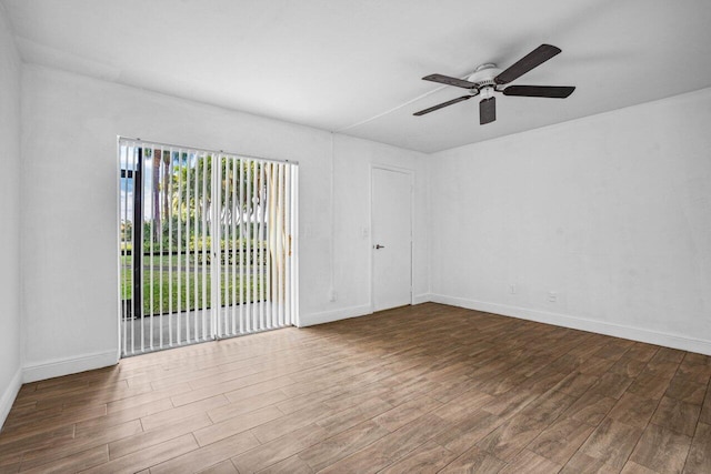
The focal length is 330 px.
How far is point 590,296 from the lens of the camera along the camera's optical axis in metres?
4.10

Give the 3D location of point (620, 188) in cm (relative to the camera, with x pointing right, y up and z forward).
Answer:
(307, 57, 386)

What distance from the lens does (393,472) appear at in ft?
5.57

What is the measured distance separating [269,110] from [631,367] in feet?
14.5

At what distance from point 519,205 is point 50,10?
5.14m

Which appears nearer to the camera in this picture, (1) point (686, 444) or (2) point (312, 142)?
(1) point (686, 444)

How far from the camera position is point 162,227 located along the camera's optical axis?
3.38 metres

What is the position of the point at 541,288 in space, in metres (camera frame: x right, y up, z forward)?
(2.54, -0.70, 4.55)

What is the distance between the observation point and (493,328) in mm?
4289

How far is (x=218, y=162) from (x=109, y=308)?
1766 millimetres

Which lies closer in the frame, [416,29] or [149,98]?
[416,29]

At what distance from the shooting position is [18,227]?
8.50ft

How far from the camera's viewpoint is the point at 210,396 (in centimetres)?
250

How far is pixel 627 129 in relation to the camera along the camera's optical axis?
3.80m

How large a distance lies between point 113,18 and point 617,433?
13.5 feet

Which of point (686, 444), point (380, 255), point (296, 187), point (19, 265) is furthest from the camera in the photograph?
point (380, 255)

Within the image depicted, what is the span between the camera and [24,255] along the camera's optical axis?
106 inches

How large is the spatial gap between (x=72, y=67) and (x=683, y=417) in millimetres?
5249

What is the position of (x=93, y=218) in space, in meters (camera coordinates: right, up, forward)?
(-2.35, 0.17, 2.99)

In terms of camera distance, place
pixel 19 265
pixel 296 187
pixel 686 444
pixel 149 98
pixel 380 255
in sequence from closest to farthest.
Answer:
pixel 686 444, pixel 19 265, pixel 149 98, pixel 296 187, pixel 380 255

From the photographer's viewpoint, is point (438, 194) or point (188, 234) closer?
point (188, 234)

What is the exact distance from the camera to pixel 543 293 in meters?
4.53

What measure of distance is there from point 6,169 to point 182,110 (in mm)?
1589
